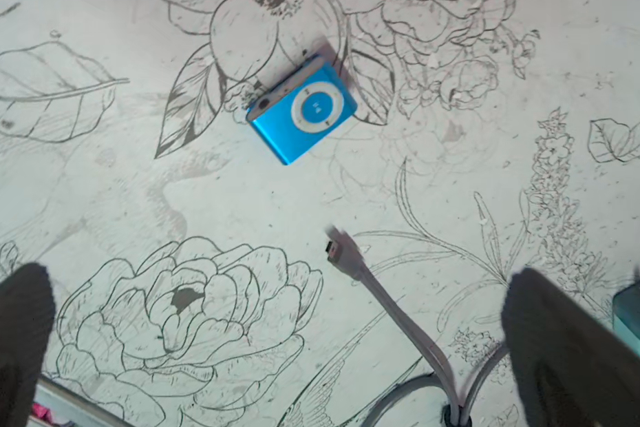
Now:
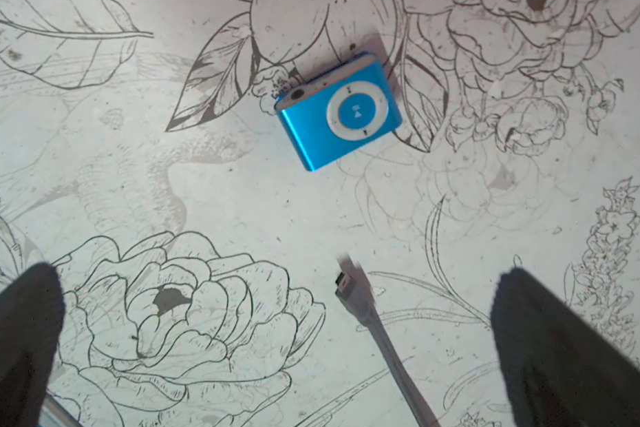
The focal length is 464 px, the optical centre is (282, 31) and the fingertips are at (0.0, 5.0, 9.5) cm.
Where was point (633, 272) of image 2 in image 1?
[575, 183]
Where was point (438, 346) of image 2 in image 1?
[424, 282]
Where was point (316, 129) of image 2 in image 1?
[285, 129]
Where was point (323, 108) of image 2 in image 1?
[288, 111]
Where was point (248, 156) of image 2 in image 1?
[231, 163]
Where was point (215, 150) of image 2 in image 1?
[201, 164]
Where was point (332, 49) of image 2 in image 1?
[287, 58]
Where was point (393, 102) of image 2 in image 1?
[347, 92]
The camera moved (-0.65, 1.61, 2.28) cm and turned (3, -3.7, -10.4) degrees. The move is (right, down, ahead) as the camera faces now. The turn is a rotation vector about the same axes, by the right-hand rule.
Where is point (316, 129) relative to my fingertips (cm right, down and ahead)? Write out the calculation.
Match in image 1: (285, 129)
Lens distortion: small
With the camera's turn undone = (285, 129) rotated by (-3, 3.7, 10.4) degrees = (295, 156)
Shift in y = 156 − 129 = 27 px
Pixels from centre = 156 − 31 = 125 px
Depth = (focal length × move down − pixels from centre × move ahead) / shift = (464 × 1.61 − 125 × 2.28) / 27 = (747.04 − 285) / 27 = 462.04 / 27 = 17.1 cm
Right of the camera ≈ 1.3 cm
Down from the camera ≈ 3.4 cm
From the fingertips = (right, down, depth) − fingertips = (1.3, 3.4, 17.1) − (0.0, 5.0, 9.5) = (1.3, -1.6, 7.6) cm
Would closing now pinch that exact spot? no
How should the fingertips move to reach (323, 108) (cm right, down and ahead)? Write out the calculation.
Match in image 1: (288, 111)
Lens distortion: small
With the camera's turn undone = (288, 111) rotated by (-3, 3.7, 10.4) degrees = (301, 139)
Shift in y = 139 − 108 = 31 px
Pixels from centre = 139 − 31 = 108 px
Depth = (focal length × move down − pixels from centre × move ahead) / shift = (464 × 1.61 − 108 × 2.28) / 31 = (747.04 − 246.24) / 31 = 500.8 / 31 = 16.2 cm
Right of the camera ≈ 1.4 cm
Down from the camera ≈ 2.5 cm
From the fingertips = (right, down, depth) − fingertips = (1.4, 2.5, 16.2) − (0.0, 5.0, 9.5) = (1.4, -2.5, 6.7) cm
Would closing now pinch that exact spot? no
